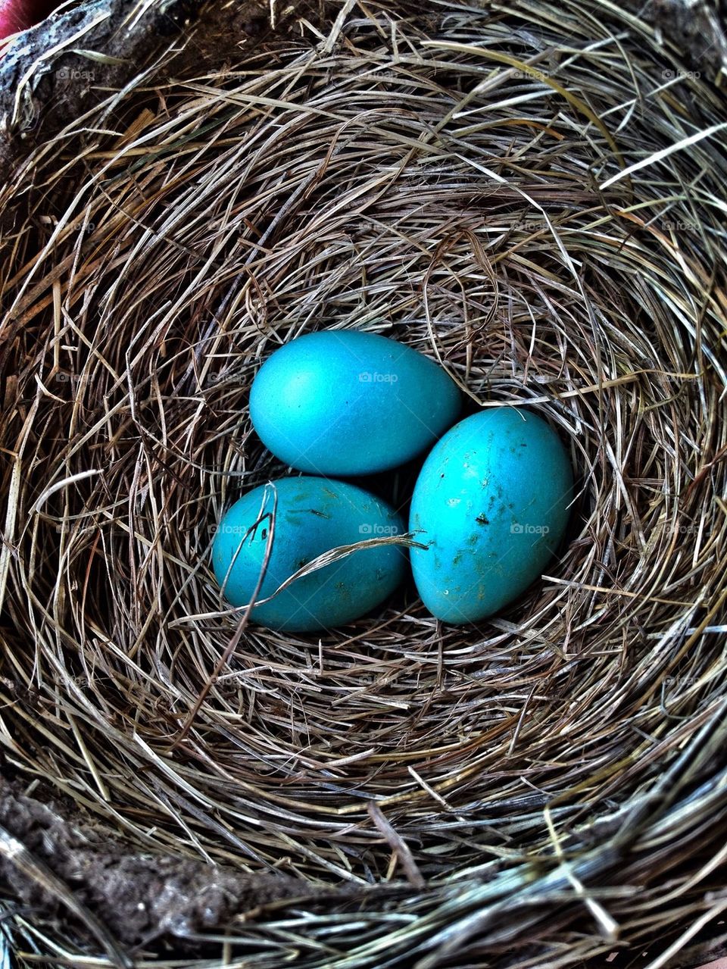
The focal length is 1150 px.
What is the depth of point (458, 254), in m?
0.156
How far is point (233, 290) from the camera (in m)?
0.161
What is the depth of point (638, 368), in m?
0.144
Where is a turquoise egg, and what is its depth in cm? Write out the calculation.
Location: (489, 511)
Edge pixels: (448, 620), (525, 411)
Apparent span = sqrt((525 - 448)**2 + (620 - 411)**2) = 223 px
Actual span ~ 2.8 cm
Distance from the camera = focal length * actual span / apparent span = 1150 * 2.8 / 223 = 14.4 cm
